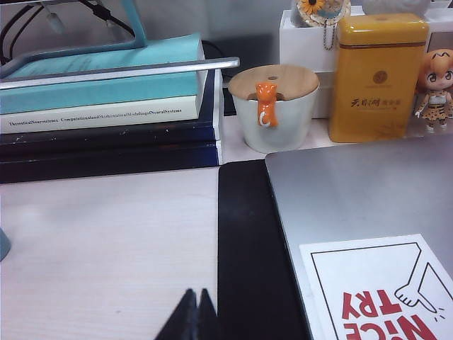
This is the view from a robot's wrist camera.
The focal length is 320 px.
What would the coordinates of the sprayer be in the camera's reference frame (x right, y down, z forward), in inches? (-8.2, 2.7, 11.6)
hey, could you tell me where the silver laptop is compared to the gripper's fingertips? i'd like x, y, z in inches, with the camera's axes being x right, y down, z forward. (4.9, -0.6, 8.0)
